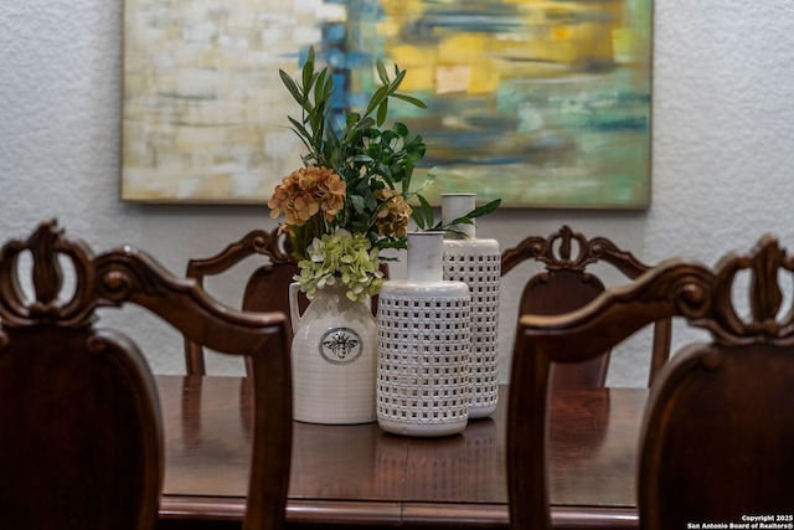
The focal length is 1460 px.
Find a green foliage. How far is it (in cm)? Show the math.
Location: (356, 143)
Endpoints: (309, 51), (403, 245)
Apparent size = √((403 − 309)² + (245 − 51)²) = 216 px
Actual size ≈ 42.3 cm
Depth = focal length × actual size ÷ apparent size = 1460 × 42.3 ÷ 216 = 285.9 cm
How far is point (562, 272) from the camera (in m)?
3.82
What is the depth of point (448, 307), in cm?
274.5
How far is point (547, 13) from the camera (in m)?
4.29
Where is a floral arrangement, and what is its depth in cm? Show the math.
Location: (350, 185)
Endpoints: (347, 297), (377, 61)
Apparent size = √((377 − 347)² + (297 − 61)²) = 238 px
Actual size ≈ 46.6 cm
Depth = focal length × actual size ÷ apparent size = 1460 × 46.6 ÷ 238 = 285.9 cm
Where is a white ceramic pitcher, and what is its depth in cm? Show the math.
Location: (333, 358)
Endpoints: (328, 286), (338, 423)
Apparent size = √((338 − 328)² + (423 − 286)²) = 137 px
Actual size ≈ 26.9 cm
Depth = focal length × actual size ÷ apparent size = 1460 × 26.9 ÷ 137 = 286.7 cm
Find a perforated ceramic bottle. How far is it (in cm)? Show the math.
Location: (484, 298)
Endpoints: (462, 194), (489, 415)
Apparent size = √((489 − 462)² + (415 − 194)²) = 223 px
Actual size ≈ 44.8 cm
Depth = focal length × actual size ÷ apparent size = 1460 × 44.8 ÷ 223 = 293.3 cm
